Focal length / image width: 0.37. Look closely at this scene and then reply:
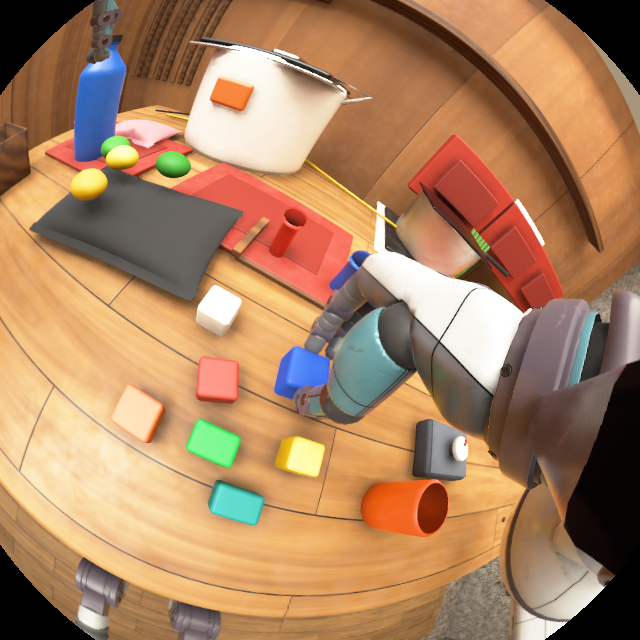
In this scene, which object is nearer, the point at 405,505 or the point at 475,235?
the point at 405,505

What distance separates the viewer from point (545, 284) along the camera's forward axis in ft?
2.58

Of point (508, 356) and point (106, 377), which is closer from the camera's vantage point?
point (508, 356)

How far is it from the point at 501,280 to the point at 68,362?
1.42 metres

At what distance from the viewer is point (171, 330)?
24.1cm

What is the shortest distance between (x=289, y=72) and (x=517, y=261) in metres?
1.10

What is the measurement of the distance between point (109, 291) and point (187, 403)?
17.7cm

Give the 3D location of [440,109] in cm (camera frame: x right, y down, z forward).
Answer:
(53.6, -93.6, 64.9)

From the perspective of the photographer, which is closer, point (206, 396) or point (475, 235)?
point (206, 396)

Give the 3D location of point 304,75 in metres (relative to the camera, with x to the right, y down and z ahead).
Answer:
(-0.033, -0.516, 0.304)

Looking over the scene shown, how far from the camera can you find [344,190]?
2.230 feet

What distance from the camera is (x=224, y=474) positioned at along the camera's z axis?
0.636 feet

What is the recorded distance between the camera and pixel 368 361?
99 mm

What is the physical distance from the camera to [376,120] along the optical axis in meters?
0.78

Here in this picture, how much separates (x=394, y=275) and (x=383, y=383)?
0.05 meters

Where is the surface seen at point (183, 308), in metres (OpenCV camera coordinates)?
(-0.172, -0.014, 0.262)

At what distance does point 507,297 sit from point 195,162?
1.82 meters

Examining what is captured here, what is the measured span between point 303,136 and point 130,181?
1.385ft

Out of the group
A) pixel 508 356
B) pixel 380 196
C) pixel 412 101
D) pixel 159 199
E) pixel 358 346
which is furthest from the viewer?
pixel 380 196

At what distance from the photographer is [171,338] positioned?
0.24 m

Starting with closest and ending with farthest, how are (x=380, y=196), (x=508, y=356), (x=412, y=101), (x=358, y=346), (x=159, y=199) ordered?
(x=508, y=356) → (x=358, y=346) → (x=159, y=199) → (x=412, y=101) → (x=380, y=196)

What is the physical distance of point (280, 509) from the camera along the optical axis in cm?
19.8

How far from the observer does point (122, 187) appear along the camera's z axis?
0.786 ft
